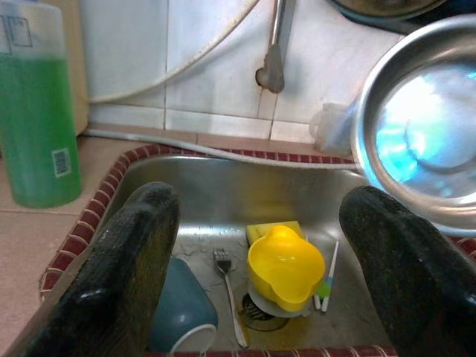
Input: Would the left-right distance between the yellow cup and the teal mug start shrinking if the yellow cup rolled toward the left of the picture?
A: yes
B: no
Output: A
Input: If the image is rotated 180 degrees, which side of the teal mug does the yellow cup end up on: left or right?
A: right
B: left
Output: B
